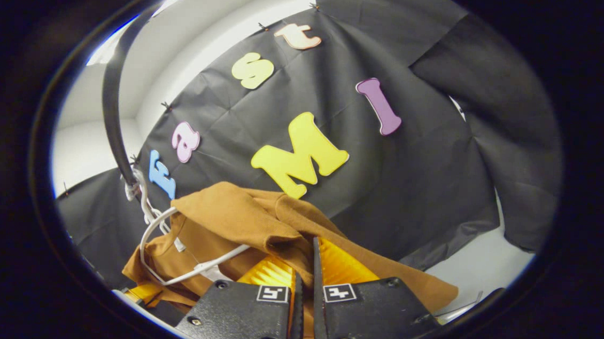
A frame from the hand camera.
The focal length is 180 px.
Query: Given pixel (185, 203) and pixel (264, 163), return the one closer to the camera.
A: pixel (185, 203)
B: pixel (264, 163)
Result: A
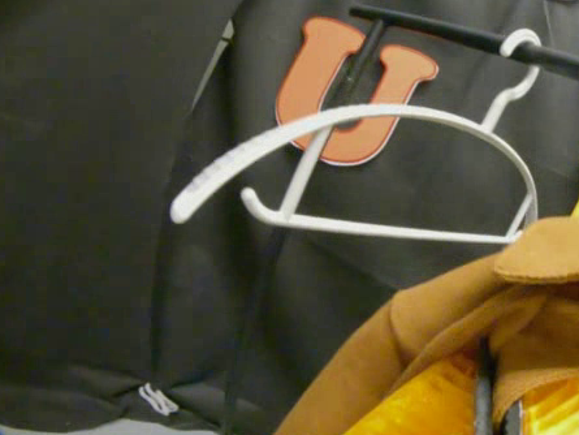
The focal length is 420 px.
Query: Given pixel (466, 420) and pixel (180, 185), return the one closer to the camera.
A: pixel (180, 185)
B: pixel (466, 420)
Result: B
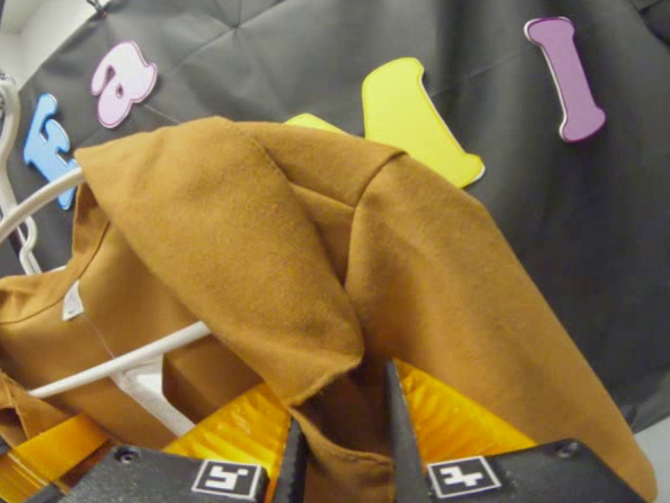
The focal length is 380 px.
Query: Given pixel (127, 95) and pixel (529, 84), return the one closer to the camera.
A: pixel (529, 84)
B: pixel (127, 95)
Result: A
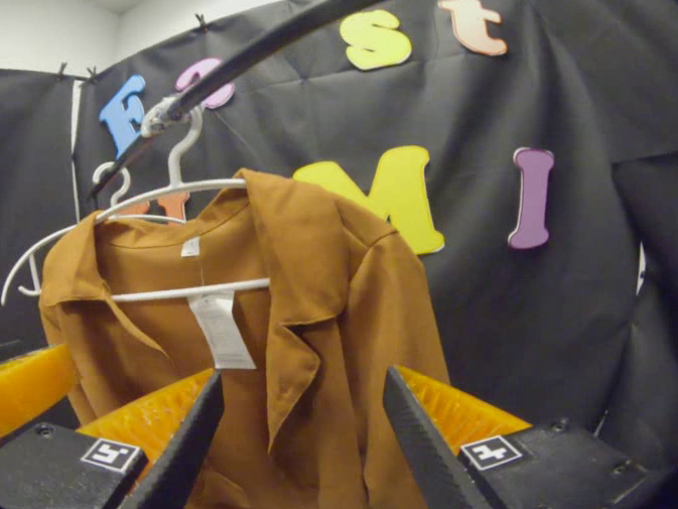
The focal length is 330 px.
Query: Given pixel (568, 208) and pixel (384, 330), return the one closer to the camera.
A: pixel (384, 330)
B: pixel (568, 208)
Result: A
